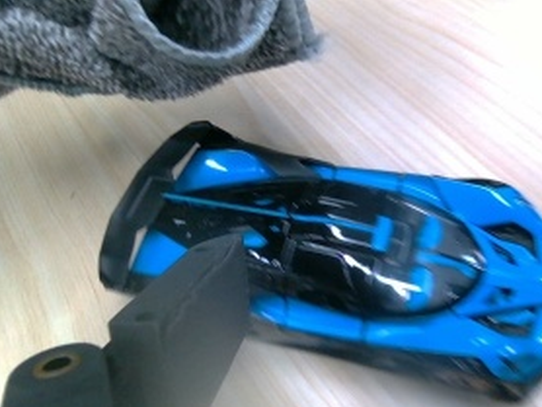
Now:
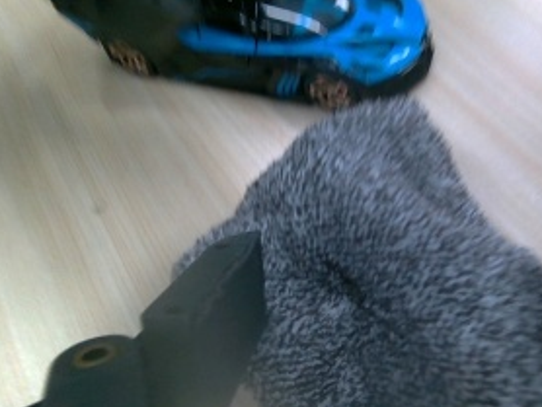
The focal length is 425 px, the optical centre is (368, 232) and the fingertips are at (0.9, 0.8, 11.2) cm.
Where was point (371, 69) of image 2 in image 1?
[522, 358]
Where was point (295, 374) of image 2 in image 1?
out of view
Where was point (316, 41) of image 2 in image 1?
[445, 315]
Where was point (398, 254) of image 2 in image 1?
out of view
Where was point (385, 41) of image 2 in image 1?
[525, 307]
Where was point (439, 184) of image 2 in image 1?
out of view
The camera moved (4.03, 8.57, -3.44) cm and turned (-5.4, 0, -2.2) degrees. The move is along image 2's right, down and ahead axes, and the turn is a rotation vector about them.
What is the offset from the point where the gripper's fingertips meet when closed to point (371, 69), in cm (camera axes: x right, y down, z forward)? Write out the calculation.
In image 1: (522, 358)
Lens distortion: small
Without the rotation = (522, 358) rotated by (5.4, 0, 2.2) degrees = (514, 321)
Parallax in y = 321 - 69 = 252 px
Pixels from centre = 321 - 232 = 89 px
Depth = (focal length * move down - pixels from centre * move ahead) / parallax = (425 * 8.57 - 89 * (-3.44)) / 252 = (3642.25 - (-306.16)) / 252 = 3948.41 / 252 = 15.7 cm
Right of the camera = (x - centre x) * depth / focal length = (371 - 368) * 15.7 / 425 = 0.1 cm
Down from the camera = (y - centre y) * depth / focal length = (69 - 232) * 15.7 / 425 = -6.0 cm
Offset = (right, down, depth) - fingertips = (0.1, -6.0, 15.7) - (0.9, 0.8, 11.2) = (-0.8, -6.8, 4.5) cm
Is that point where the fingertips would close? no
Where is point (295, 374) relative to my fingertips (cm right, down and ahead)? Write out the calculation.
In image 1: out of view, so can't triangulate
Estimated depth: about 8.9 cm
Right of the camera = (x - centre x) * depth / focal length = (295 - 368) * 8.9 / 425 = -1.5 cm
Down from the camera = (y - centre y) * depth / focal length = (374 - 232) * 8.9 / 425 = 3.0 cm
Offset = (right, down, depth) - fingertips = (-1.5, 3.0, 8.9) - (0.9, 0.8, 11.2) = (-2.4, 2.2, -2.3) cm
Is that point where the fingertips would close? maybe
